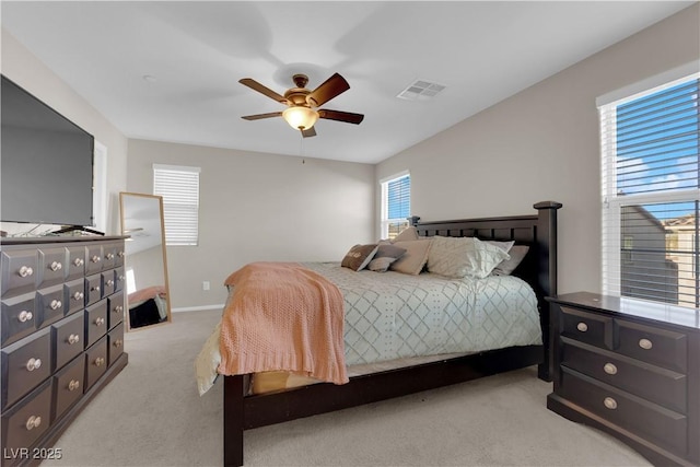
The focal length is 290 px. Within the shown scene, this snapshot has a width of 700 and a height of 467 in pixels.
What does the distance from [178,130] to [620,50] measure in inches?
176

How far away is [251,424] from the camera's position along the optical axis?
4.82ft

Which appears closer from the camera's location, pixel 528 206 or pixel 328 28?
pixel 328 28

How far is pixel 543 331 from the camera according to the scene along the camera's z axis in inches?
89.3

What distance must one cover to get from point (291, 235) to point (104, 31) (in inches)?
133

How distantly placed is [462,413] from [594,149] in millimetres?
2122

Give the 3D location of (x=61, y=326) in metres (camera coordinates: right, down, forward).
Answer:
(-1.57, 0.51, 1.60)

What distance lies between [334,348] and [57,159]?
6.69 ft

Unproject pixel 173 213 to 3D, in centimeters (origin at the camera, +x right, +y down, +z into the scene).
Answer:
(-262, -29, 438)

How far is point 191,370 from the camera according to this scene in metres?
2.43

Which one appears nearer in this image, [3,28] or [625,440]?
[625,440]

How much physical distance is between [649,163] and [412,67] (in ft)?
5.77

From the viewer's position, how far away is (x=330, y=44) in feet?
6.79

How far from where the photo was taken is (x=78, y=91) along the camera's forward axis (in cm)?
280

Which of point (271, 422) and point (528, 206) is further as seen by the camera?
point (528, 206)

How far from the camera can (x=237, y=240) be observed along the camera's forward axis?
4676 mm

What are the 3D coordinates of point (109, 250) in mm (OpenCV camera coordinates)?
(-1809, 132, 2223)

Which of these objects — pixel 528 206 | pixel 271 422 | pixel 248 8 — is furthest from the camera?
pixel 528 206

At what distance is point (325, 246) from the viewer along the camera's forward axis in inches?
205

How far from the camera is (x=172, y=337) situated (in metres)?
3.27

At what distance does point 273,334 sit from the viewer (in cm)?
147

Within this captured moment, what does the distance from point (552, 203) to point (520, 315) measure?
919mm

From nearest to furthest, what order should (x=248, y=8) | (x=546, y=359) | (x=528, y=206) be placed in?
(x=248, y=8) → (x=546, y=359) → (x=528, y=206)
